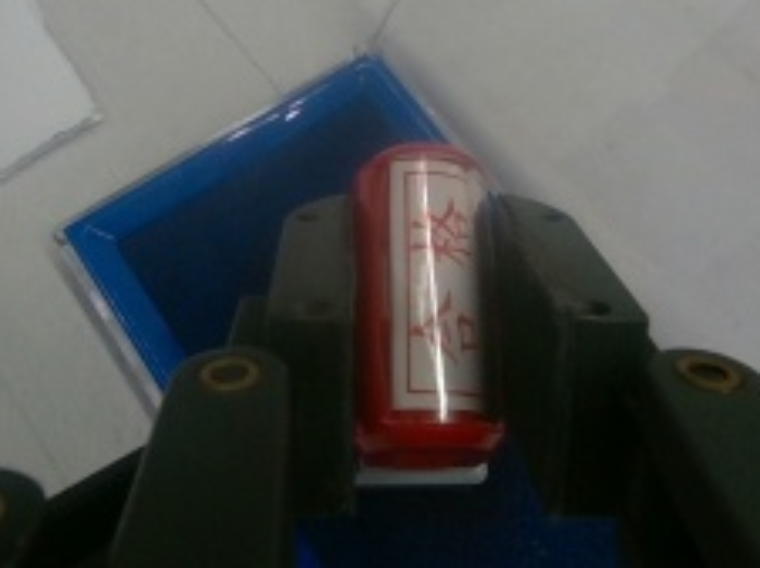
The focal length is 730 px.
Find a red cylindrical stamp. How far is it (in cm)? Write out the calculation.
Position in the image: (425, 428)
Endpoints: (424, 145), (429, 468)
Apparent size = √((429 - 424)² + (468 - 145)²) = 323 px
True size ≈ 4.1 cm
Distance from the camera = focal length × true size / apparent size = 730 × 4.1 / 323 = 9.3 cm
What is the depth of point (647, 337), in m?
0.073
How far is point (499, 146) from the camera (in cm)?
18.7
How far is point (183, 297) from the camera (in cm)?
15.2
